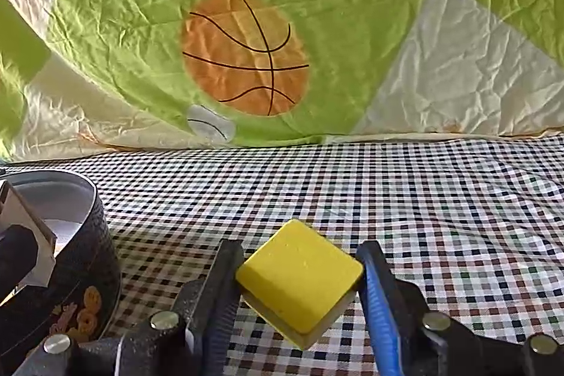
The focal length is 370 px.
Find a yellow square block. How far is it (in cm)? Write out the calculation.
Location: (298, 279)
Edge pixels: (262, 245), (339, 316)
Span in the image = √((339 - 262)² + (316 - 245)²) = 105 px
Physical span ≈ 3.2 cm
Distance from the camera = focal length · physical span / span in the image = 370 · 3.2 / 105 = 11.3 cm
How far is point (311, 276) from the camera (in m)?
0.105
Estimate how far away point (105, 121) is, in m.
0.504
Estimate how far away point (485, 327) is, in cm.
18.9
